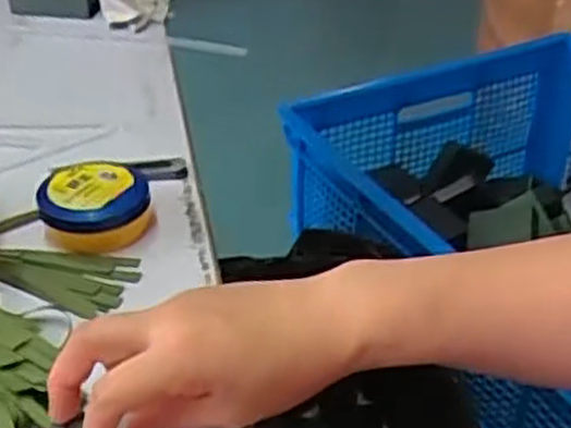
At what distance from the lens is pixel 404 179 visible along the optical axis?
54.17 inches

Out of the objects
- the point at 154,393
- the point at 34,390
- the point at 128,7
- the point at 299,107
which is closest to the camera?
the point at 154,393

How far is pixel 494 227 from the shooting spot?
4.152 feet

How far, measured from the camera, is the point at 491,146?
4.717 ft

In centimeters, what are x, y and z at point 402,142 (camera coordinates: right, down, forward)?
(18.8, -11.5, 135.9)

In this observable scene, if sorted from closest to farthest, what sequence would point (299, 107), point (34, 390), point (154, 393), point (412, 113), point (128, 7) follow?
point (154, 393)
point (34, 390)
point (128, 7)
point (299, 107)
point (412, 113)

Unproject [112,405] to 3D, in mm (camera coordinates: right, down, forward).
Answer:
(-79, 87, 375)

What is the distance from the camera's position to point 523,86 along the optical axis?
4.727 feet

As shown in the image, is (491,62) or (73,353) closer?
(73,353)

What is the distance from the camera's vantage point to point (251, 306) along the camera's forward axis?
38.3cm

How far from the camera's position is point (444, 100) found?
1376mm

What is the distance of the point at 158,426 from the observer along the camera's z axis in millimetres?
398

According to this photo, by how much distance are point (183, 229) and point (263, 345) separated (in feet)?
0.68

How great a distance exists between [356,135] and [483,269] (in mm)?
907

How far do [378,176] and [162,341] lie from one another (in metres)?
1.00

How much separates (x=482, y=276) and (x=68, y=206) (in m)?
0.27

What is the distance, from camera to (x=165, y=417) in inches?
15.51

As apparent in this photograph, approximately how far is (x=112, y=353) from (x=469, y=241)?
35.06 inches

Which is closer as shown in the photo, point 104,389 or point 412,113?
point 104,389

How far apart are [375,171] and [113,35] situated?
60.0cm

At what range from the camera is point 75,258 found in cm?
53.7

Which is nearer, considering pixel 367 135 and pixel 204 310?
pixel 204 310

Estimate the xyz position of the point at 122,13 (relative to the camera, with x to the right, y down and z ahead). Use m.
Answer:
(-0.163, -0.199, 0.854)
